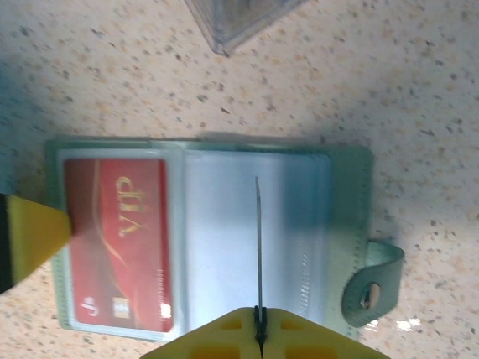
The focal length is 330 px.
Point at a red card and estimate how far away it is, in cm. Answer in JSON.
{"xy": [116, 196], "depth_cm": 15.9}
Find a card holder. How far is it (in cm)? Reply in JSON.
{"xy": [322, 263], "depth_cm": 14.9}
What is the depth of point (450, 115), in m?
0.130
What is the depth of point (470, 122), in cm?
12.9
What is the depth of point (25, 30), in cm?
16.0
